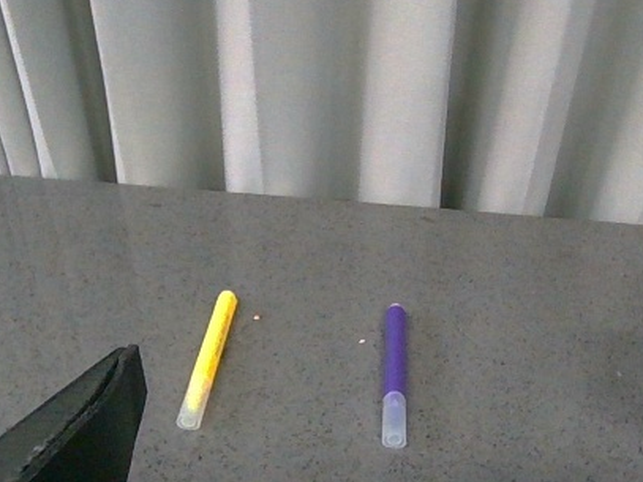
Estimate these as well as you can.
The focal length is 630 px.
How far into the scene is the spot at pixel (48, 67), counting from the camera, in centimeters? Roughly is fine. 63 cm.
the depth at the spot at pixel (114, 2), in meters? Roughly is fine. 0.58 m.
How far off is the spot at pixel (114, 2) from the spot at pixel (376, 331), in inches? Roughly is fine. 15 in.
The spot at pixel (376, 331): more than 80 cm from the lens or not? Nope.
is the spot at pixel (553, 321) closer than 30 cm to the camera Nope.
